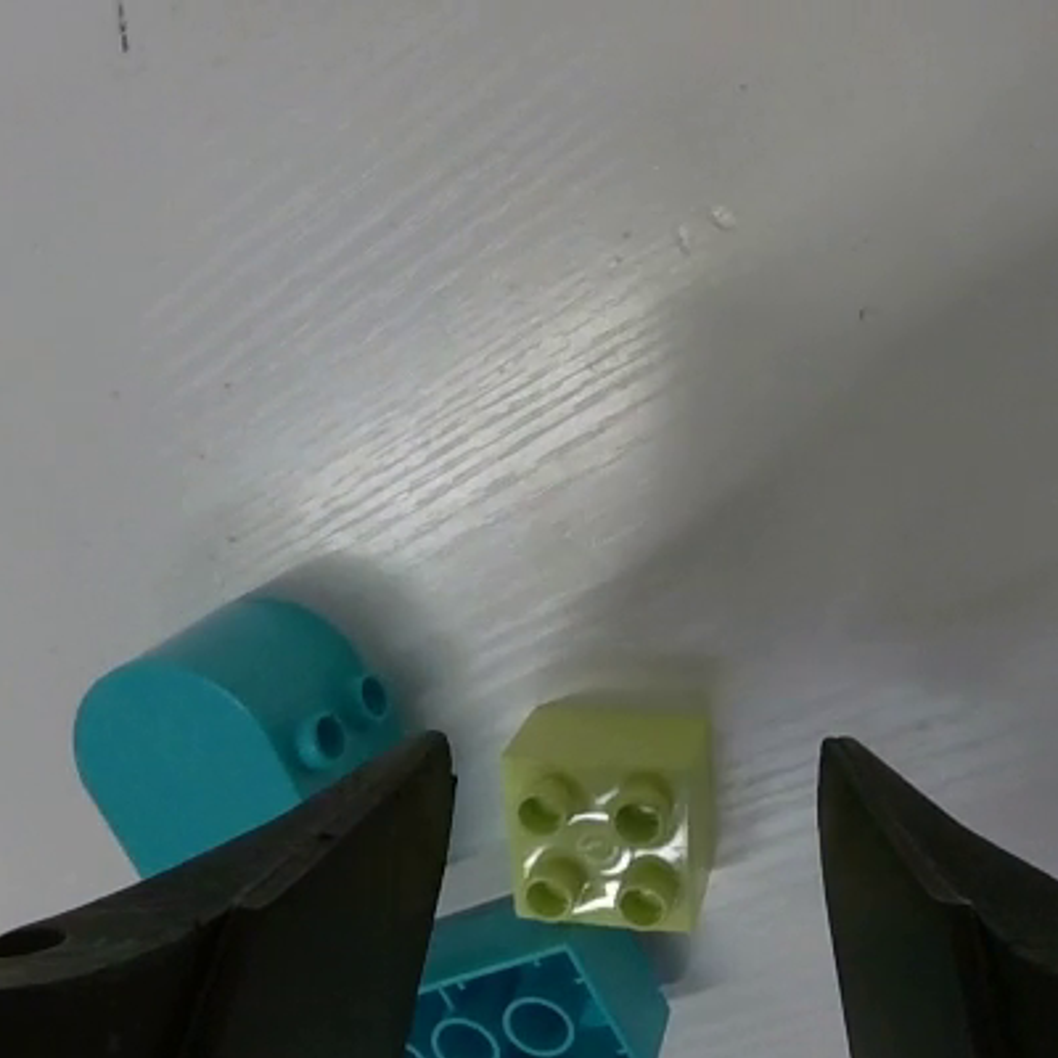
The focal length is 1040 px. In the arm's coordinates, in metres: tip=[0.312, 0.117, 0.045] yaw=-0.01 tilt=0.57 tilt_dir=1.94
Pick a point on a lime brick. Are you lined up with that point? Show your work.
Lime brick: pixel (612, 808)
Going straight down, the gripper lands at: (679, 680)
Offset right in the image ≈ -0.006 m
Offset up in the image ≈ -0.014 m
Image right, in the arm's axes = (cos(yaw), sin(yaw)) = (cos(-0.01), sin(-0.01)) = (1.000, -0.010)
Image up, in the arm's axes = (-sin(yaw), cos(yaw)) = (0.010, 1.000)
Move = offset right * image right + offset up * image up = -0.006 * (1.000, -0.010) + (-0.014) * (0.010, 1.000) = (-0.006, -0.014) m
Target = tip + move = (0.312, 0.117) + (-0.006, -0.014) = (0.306, 0.103) m
Distance to move = sqrt((-0.006)^2 + (-0.014)^2) = 0.015 m
Lined up (within 0.02 m)? 0.015 < 0.02, so yes
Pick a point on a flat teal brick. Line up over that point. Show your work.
Flat teal brick: pixel (530, 1019)
Going straight down, the gripper lands at: (679, 680)
Offset right in the image ≈ -0.023 m
Offset up in the image ≈ -0.060 m
Image right, in the arm's axes = (cos(yaw), sin(yaw)) = (cos(-0.01), sin(-0.01)) = (1.000, -0.010)
Image up, in the arm's axes = (-sin(yaw), cos(yaw)) = (0.010, 1.000)
Move = offset right * image right + offset up * image up = -0.023 * (1.000, -0.010) + (-0.060) * (0.010, 1.000) = (-0.024, -0.060) m
Target = tip + move = (0.312, 0.117) + (-0.024, -0.060) = (0.288, 0.057) m
Distance to move = sqrt((-0.024)^2 + (-0.060)^2) = 0.065 m
Lined up before the move (within 0.02 m)? 0.065 >= 0.02, so no
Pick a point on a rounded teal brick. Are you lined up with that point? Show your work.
Rounded teal brick: pixel (226, 755)
Going straight down, the gripper lands at: (679, 680)
Offset right in the image ≈ -0.065 m
Offset up in the image ≈ -0.005 m
Image right, in the arm's axes = (cos(yaw), sin(yaw)) = (cos(-0.01), sin(-0.01)) = (1.000, -0.010)
Image up, in the arm's axes = (-sin(yaw), cos(yaw)) = (0.010, 1.000)
Move = offset right * image right + offset up * image up = -0.065 * (1.000, -0.010) + (-0.005) * (0.010, 1.000) = (-0.065, -0.004) m
Target = tip + move = (0.312, 0.117) + (-0.065, -0.004) = (0.247, 0.113) m
Distance to move = sqrt((-0.065)^2 + (-0.004)^2) = 0.065 m
Lined up (within 0.02 m)? 0.065 >= 0.02, so no
